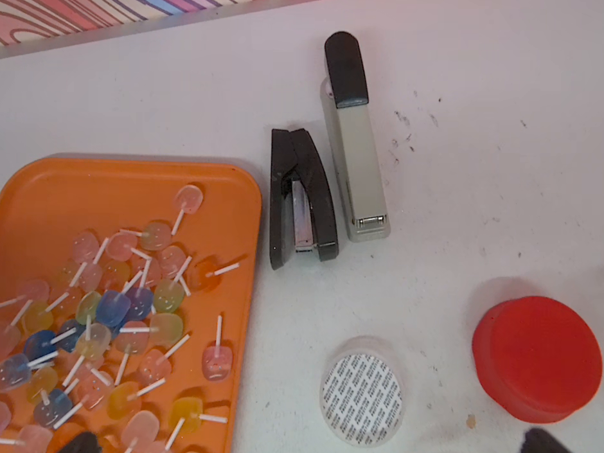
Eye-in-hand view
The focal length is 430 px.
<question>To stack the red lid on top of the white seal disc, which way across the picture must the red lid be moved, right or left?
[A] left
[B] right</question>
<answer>[A]</answer>
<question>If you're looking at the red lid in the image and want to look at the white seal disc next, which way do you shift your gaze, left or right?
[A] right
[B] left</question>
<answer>[B]</answer>
